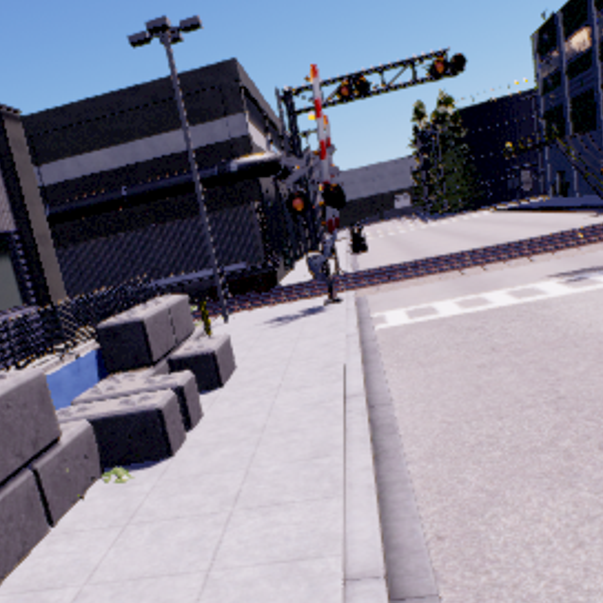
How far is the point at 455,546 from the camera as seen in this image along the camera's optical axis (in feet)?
21.2

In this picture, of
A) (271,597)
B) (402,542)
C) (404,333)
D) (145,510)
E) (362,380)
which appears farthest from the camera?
(404,333)

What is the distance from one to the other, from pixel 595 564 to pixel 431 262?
26.6 m

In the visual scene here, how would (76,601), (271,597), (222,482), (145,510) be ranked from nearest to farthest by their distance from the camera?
(271,597)
(76,601)
(145,510)
(222,482)

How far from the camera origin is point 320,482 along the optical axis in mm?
7976

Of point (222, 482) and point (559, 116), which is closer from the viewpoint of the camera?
point (222, 482)

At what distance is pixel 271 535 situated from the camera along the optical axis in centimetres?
674

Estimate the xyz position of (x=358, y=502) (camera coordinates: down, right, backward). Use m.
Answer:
(2.08, 0.57, -7.16)

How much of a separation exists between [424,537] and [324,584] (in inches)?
54.9

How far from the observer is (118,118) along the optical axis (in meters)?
36.5

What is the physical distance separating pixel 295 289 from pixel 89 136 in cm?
1381

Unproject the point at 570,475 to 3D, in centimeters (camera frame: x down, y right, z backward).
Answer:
(189, 282, -767)

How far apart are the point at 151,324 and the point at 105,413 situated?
3855 mm

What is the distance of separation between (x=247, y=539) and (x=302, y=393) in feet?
19.1

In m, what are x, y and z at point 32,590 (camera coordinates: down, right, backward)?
(2.81, -2.62, -6.33)

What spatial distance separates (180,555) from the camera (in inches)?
260

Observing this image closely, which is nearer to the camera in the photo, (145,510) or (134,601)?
(134,601)

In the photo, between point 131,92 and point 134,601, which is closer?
point 134,601

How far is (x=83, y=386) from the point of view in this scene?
39.9 ft

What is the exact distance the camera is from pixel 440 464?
864 cm

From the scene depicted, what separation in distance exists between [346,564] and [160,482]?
3.84 m

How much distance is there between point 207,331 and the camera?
863 inches

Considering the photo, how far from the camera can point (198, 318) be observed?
2820 cm
